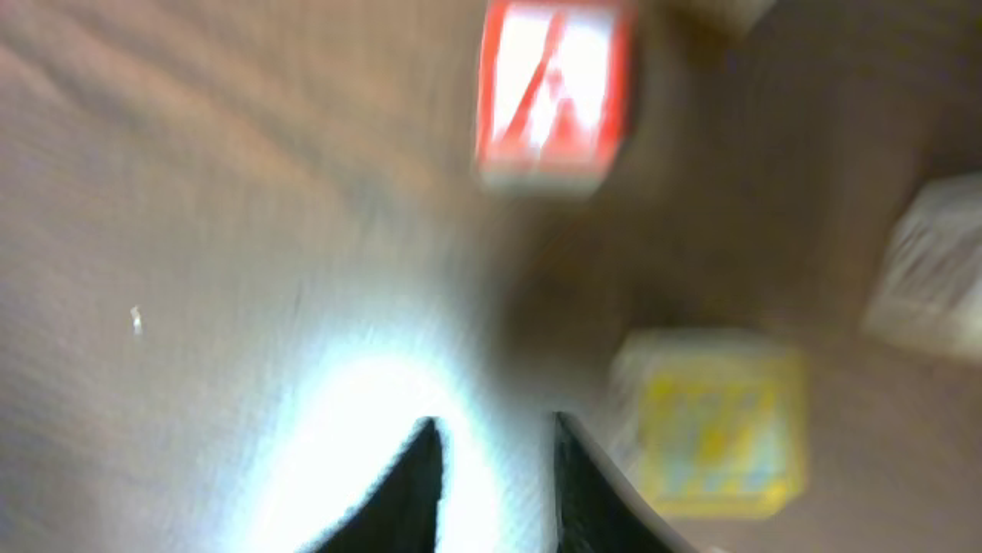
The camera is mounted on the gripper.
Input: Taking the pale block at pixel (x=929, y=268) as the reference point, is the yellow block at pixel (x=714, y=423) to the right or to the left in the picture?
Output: left
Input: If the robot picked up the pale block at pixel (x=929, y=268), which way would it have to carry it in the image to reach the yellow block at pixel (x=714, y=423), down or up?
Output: down
